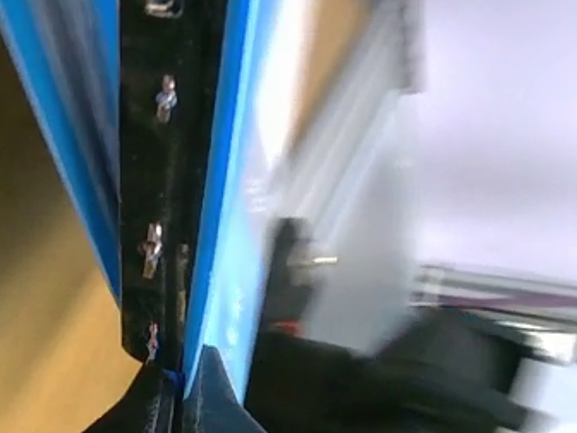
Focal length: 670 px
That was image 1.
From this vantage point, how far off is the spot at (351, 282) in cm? 53.5
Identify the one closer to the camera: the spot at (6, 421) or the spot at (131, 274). spot at (131, 274)
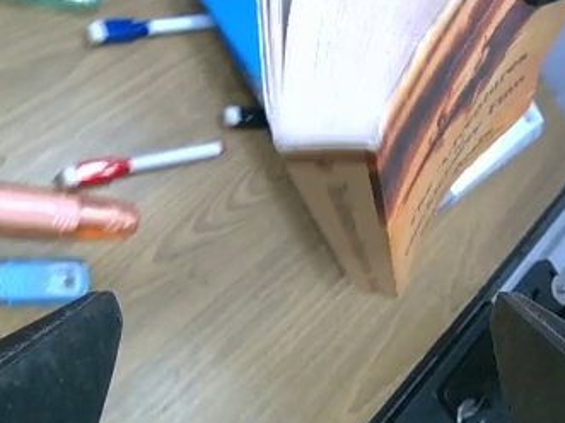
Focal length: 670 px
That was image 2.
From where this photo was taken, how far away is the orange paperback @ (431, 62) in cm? 12.7
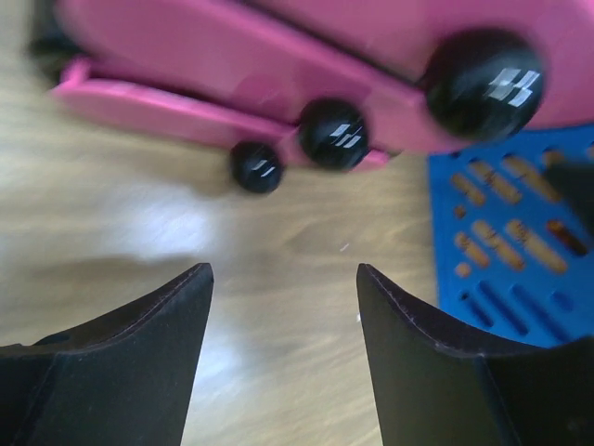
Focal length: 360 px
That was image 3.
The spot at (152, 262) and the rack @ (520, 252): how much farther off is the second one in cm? 9.5
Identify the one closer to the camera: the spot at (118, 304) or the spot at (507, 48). spot at (507, 48)
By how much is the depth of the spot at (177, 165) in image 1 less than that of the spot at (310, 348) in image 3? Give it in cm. 16.2
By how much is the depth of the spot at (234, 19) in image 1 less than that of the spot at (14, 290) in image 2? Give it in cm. 28.5
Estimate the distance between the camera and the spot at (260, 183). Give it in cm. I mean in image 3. 18.2
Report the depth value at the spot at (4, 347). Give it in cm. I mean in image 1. 22.7
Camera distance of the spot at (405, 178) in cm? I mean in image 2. 15.3
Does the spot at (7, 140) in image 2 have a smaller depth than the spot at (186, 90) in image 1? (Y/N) N
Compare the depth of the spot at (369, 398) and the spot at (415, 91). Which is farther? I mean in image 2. spot at (369, 398)
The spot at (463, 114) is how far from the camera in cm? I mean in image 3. 10.1
